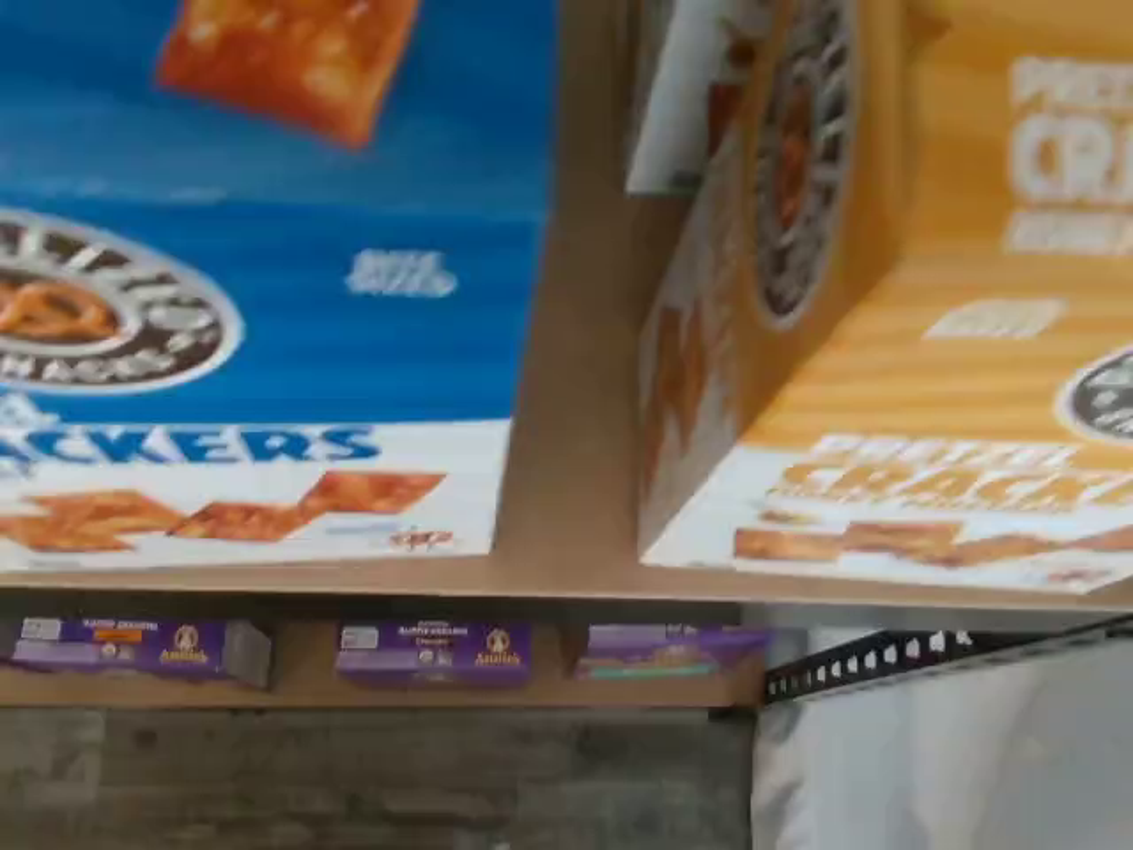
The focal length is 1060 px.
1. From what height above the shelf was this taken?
about 32.6 cm
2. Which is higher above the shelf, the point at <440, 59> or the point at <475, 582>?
the point at <440, 59>
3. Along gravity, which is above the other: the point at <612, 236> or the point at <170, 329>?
the point at <170, 329>
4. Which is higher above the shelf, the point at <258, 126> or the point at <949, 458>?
the point at <258, 126>
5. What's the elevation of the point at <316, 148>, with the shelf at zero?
about 21.5 cm
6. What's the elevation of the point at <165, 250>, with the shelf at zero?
about 19.9 cm
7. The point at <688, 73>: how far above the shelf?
about 7.0 cm
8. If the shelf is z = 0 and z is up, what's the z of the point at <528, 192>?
about 21.4 cm
